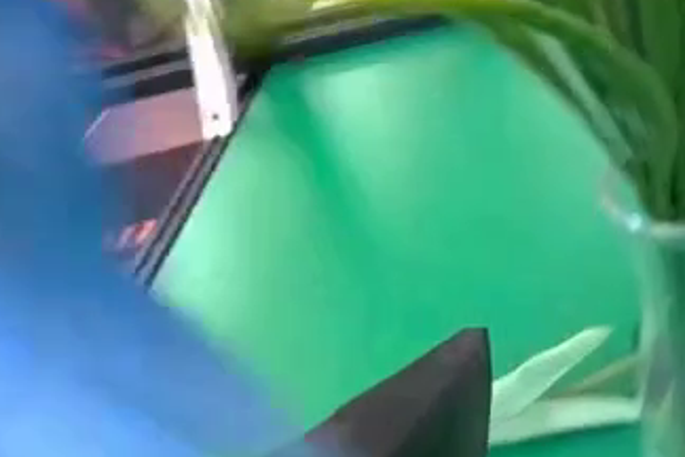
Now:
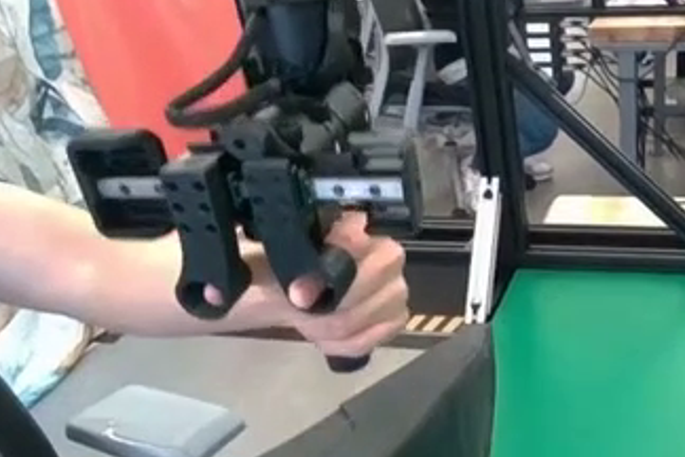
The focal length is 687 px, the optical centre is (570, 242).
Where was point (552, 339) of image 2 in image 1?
[307, 126]
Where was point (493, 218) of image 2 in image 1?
[208, 8]
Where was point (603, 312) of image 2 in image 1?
[366, 82]
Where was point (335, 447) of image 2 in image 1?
on the gripper
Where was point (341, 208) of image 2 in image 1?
out of view
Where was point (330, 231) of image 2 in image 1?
out of view
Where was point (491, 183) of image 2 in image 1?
out of view
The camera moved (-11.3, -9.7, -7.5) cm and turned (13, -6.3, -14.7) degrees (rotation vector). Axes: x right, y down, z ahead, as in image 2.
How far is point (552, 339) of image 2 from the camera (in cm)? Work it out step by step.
In image 1: (307, 126)
Lens distortion: small
With the camera's turn undone = (307, 126) rotated by (-13, 6.3, 14.7) degrees = (411, 233)
Disparity in x = 411 − 552 = -141 px
Pixels from centre = 411 − 570 = -159 px
Depth = (focal length × move right − pixels from centre × move ahead) / disparity = (687 × (-11.3) − (-159) × (-7.5)) / (-141) = (-7763.1 − 1192.5) / (-141) = -8955.6 / (-141) = 63.5 cm
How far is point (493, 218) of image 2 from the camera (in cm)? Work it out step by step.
In image 1: (208, 8)
Lens distortion: small
With the camera's turn undone = (208, 8) rotated by (-13, 6.3, 14.7) degrees = (361, 112)
Disparity in x = 361 − 493 = -132 px
Pixels from centre = 361 − 570 = -209 px
Depth = (focal length × move right − pixels from centre × move ahead) / disparity = (687 × (-11.3) − (-209) × (-7.5)) / (-132) = (-7763.1 − 1567.5) / (-132) = -9330.6 / (-132) = 70.7 cm
